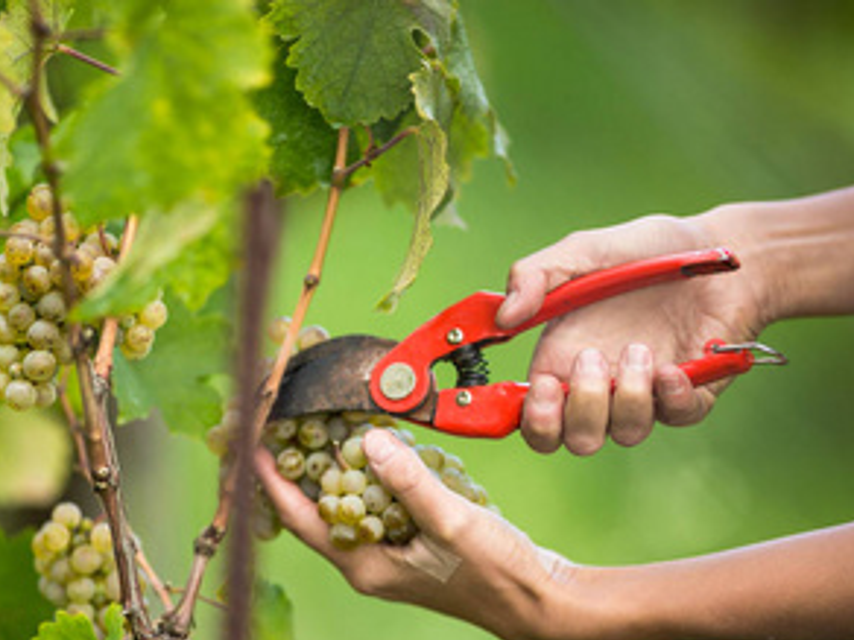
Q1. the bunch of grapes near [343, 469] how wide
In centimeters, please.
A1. My estimate is 6.5 centimeters.

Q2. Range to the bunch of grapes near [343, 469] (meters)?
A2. Approximately 0.802 meters.

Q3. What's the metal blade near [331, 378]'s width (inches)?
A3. Approximately 1.2 inches.

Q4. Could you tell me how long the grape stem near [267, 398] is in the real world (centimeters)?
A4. close to 20.4 centimeters

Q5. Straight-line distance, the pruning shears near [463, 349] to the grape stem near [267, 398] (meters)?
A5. 0.116 meters or so.

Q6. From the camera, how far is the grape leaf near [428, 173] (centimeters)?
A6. 76.7 centimeters, roughly.

